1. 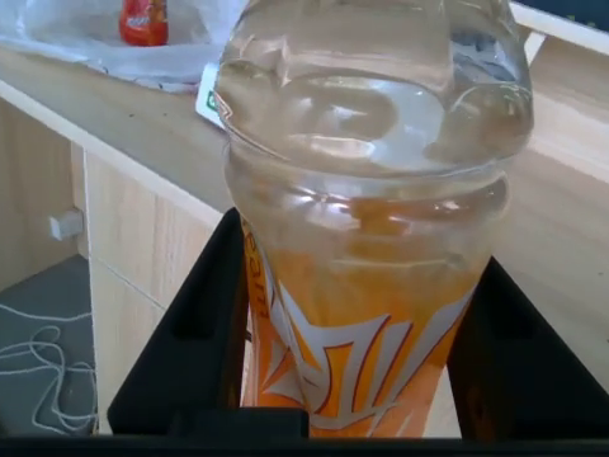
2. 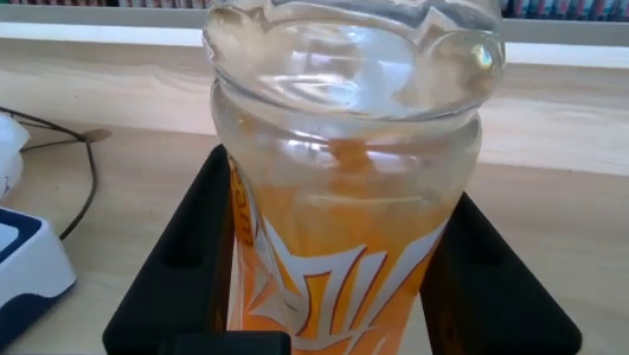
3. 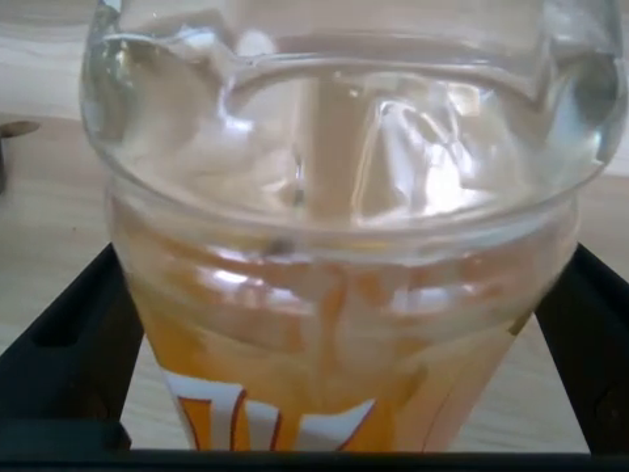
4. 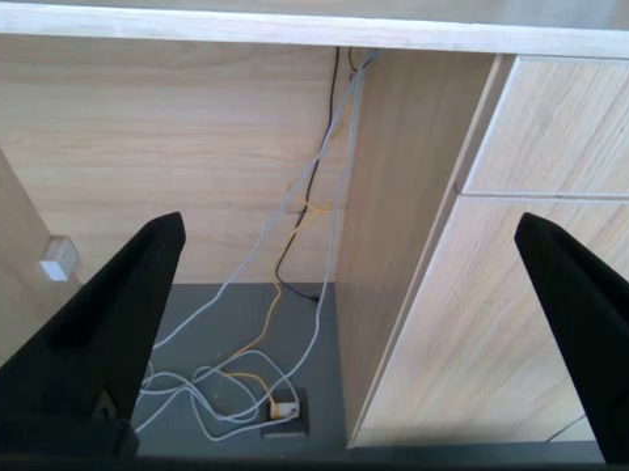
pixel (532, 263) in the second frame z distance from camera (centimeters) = 37.1
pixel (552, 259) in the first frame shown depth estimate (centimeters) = 39.4
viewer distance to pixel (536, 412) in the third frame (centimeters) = 20.7
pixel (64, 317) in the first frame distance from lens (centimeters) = 129.4
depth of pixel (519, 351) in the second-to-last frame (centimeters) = 23.4
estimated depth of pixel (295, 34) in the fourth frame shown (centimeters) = 28.8
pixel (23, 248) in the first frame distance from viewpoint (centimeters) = 126.9
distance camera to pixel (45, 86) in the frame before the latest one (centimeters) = 47.6
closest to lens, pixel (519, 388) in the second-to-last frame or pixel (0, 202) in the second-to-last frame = pixel (519, 388) in the second-to-last frame
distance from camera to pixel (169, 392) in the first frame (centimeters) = 7.1
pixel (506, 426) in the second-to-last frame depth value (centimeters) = 20.1
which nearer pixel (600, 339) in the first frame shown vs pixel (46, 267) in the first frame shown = pixel (600, 339) in the first frame shown
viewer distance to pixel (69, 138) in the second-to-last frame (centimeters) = 44.9
